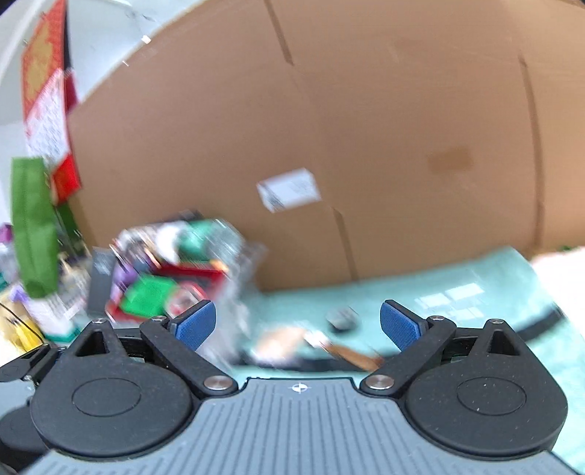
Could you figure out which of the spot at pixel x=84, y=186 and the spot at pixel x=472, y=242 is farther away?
spot at pixel x=84, y=186
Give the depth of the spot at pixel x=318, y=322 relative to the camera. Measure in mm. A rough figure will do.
374
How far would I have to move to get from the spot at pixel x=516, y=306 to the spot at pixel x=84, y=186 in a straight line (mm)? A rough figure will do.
848
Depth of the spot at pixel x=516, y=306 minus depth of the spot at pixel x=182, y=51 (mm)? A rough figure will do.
-91
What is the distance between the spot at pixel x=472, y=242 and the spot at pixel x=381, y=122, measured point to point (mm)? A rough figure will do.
235
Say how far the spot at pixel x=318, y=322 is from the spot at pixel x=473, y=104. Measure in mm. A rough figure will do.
382
